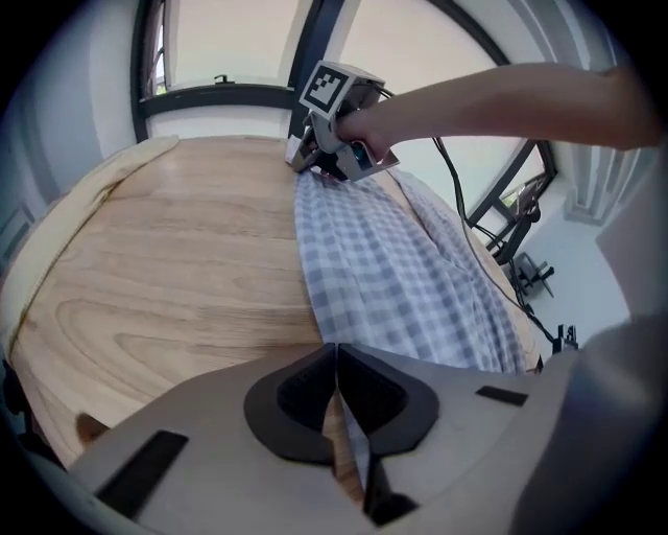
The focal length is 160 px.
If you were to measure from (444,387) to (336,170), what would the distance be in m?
0.298

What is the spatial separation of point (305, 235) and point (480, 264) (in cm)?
34.8

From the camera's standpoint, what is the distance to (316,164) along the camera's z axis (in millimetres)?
247

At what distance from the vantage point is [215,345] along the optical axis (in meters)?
0.085

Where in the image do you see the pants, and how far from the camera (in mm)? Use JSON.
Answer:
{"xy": [386, 273], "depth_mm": 169}

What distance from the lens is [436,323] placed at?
0.490 ft

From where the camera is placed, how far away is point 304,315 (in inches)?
4.68

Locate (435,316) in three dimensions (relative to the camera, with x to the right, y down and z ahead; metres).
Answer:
(0.111, 0.055, 0.155)

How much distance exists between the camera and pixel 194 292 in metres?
0.100

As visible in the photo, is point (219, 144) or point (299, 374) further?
point (219, 144)

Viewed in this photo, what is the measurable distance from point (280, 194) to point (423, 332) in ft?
0.816

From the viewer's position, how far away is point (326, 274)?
139mm

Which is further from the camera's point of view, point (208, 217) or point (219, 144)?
point (219, 144)

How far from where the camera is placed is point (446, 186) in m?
1.039

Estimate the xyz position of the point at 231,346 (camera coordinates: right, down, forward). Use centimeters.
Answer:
(-7.1, 5.4, 8.9)

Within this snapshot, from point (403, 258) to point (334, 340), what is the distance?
0.138 m

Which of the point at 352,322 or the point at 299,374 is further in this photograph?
the point at 352,322

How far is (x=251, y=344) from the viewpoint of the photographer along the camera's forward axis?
9.4 centimetres
